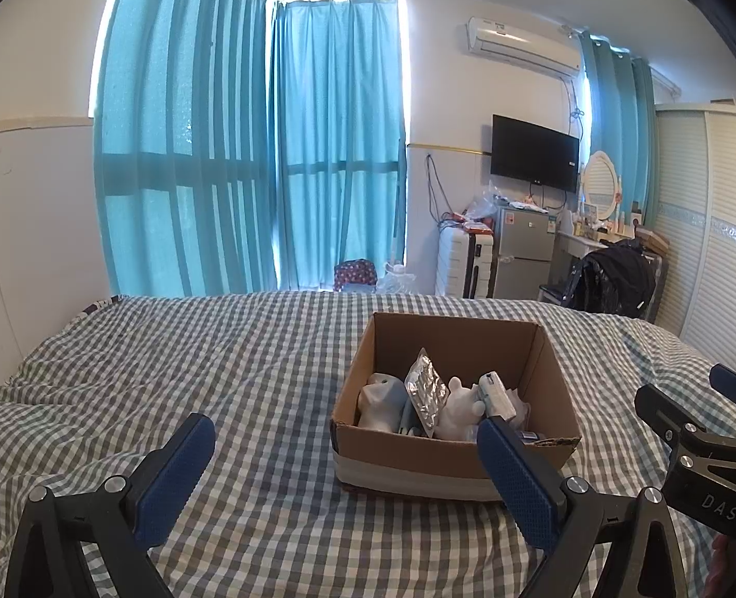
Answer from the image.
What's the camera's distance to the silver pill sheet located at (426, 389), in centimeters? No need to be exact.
32 centimeters.
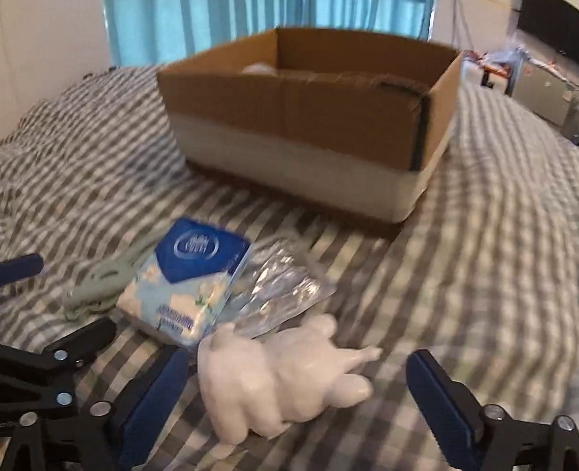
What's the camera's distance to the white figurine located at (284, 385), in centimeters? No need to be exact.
10 centimeters.
